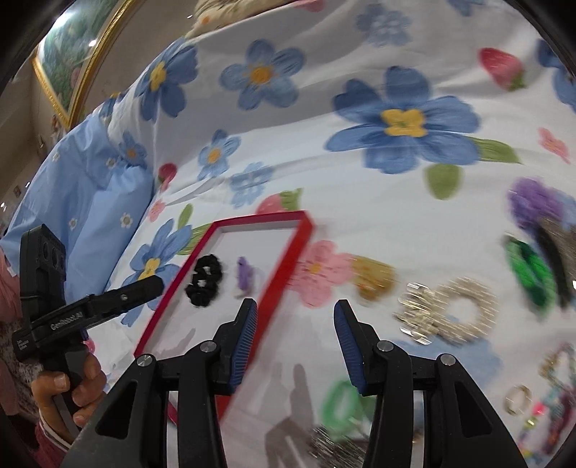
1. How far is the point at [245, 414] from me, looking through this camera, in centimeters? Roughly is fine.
16 centimetres.
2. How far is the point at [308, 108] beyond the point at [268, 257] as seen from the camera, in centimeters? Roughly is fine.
9 centimetres.
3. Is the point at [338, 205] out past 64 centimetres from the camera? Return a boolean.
False
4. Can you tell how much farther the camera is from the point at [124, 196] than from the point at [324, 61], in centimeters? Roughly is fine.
25 centimetres.
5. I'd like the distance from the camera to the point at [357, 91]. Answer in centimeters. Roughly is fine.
33 centimetres.
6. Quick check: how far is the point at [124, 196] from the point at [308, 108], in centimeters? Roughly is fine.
63 centimetres.
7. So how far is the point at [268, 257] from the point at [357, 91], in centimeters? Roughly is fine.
35 centimetres.
